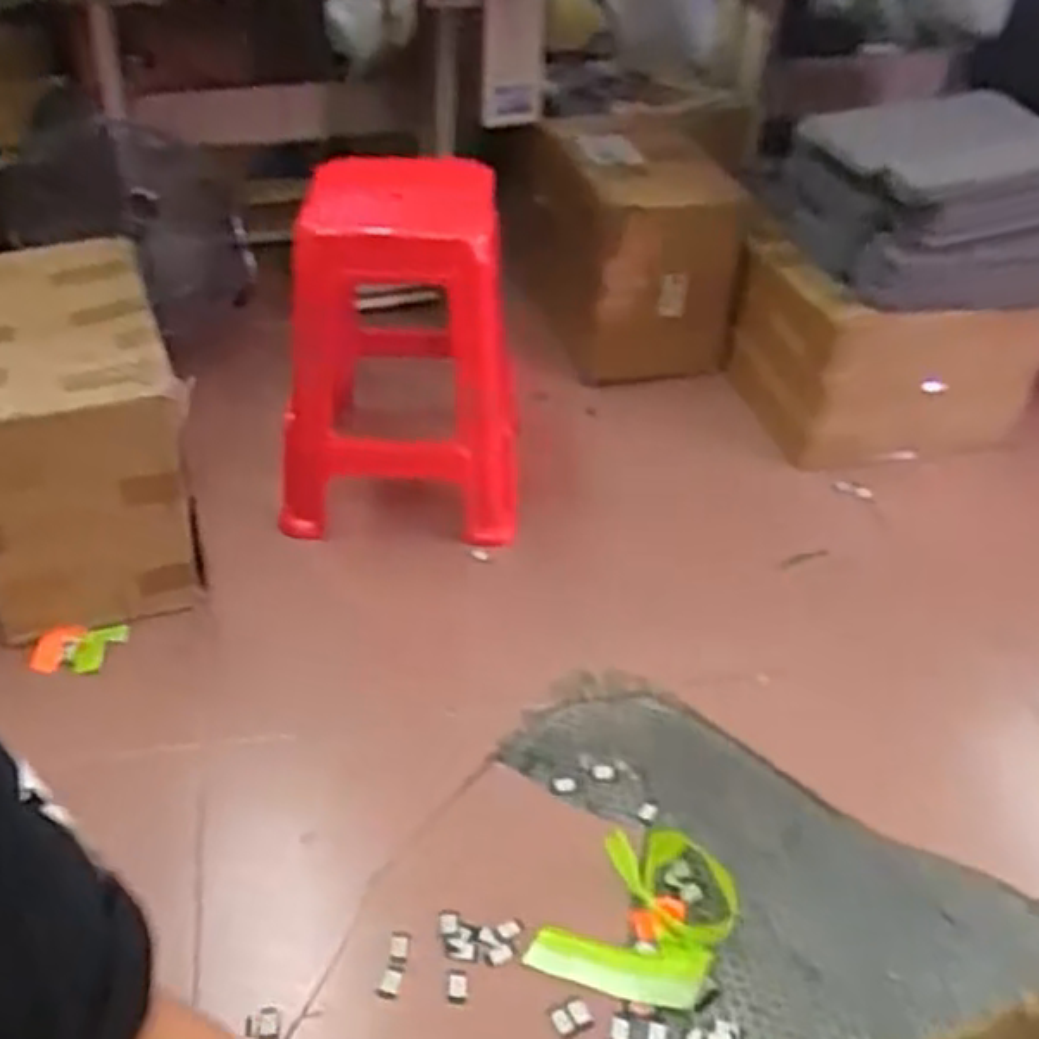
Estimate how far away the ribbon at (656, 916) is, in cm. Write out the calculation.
Edges: (538, 929), (708, 992)
Physical size: about 21.9 cm
Size in the image = sqrt((708 - 538)^2 + (992 - 929)^2) = 181 px
Focal length: about 1080 px
Distance from the camera = focal length * physical size / size in the image = 1080 * 21.9 / 181 = 130.7 cm
